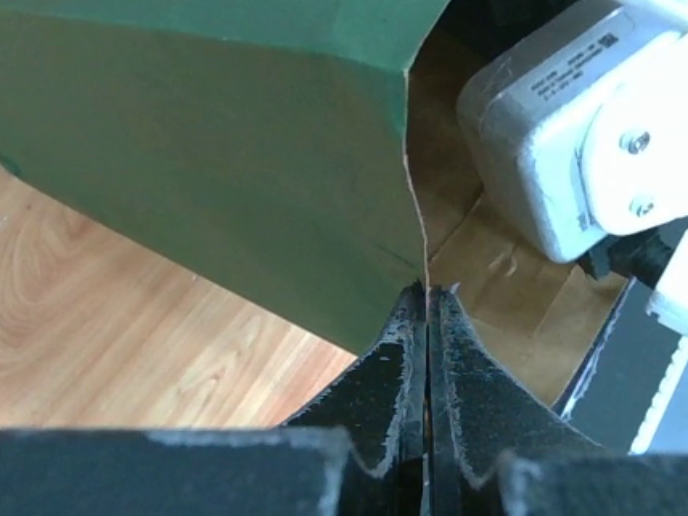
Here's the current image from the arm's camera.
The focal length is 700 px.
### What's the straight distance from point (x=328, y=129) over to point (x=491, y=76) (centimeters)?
3.9 cm or so.

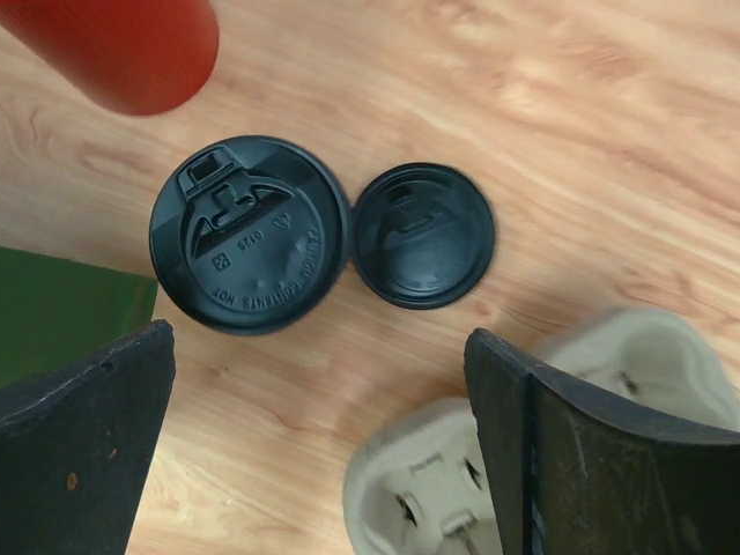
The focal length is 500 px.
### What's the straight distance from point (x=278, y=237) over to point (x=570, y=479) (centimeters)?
15.4 cm or so.

